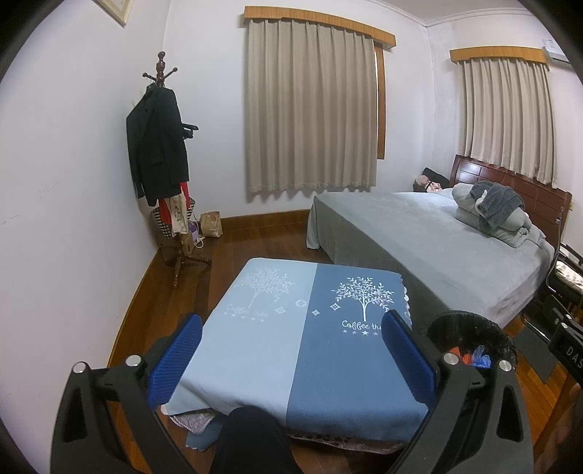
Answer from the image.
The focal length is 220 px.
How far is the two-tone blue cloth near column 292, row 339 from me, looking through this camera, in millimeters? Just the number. 541
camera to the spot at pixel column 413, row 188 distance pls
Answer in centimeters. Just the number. 286.9
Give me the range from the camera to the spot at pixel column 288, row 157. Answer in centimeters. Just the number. 223.0
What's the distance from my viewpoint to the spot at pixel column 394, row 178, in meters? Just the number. 2.733
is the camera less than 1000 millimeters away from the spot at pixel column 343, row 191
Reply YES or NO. NO
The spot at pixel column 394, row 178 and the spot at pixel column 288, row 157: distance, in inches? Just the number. 60.2
